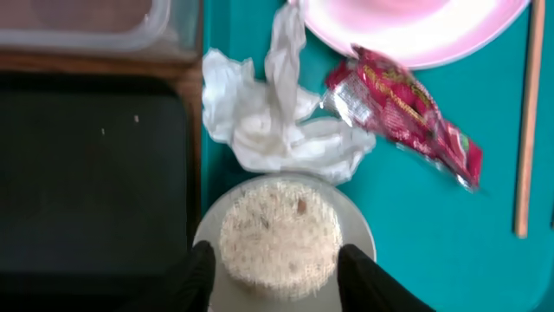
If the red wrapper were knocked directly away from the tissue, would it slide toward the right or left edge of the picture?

Right.

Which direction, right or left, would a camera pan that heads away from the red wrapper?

Left.

